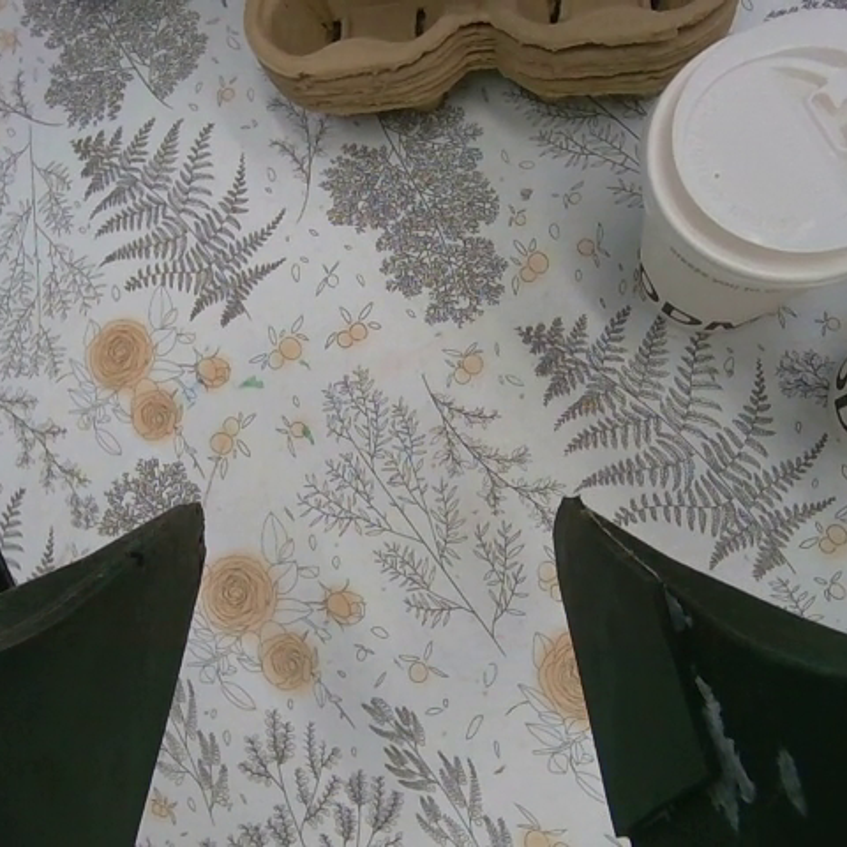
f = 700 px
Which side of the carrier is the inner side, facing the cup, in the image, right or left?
right

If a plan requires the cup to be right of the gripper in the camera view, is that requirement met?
yes

